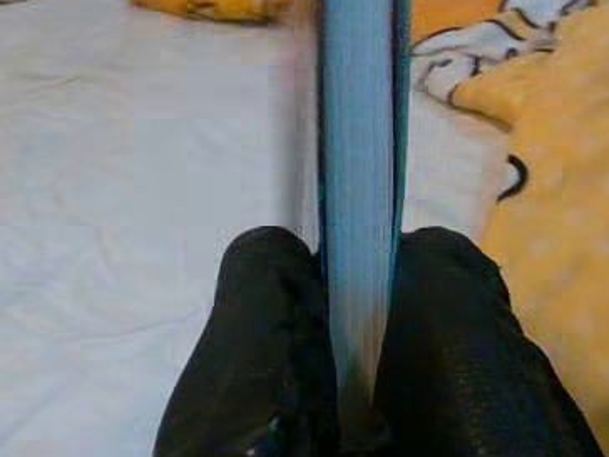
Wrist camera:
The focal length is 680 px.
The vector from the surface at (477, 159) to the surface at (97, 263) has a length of 10.6 in.
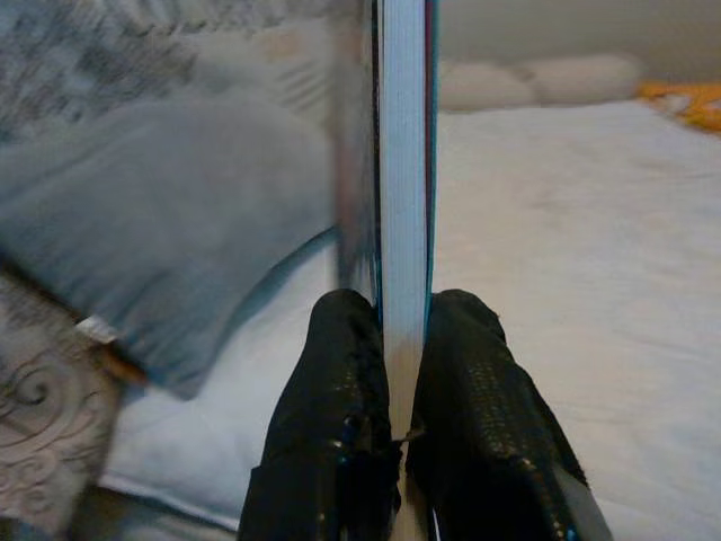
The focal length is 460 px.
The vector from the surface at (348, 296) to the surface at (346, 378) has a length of 1.0 in.
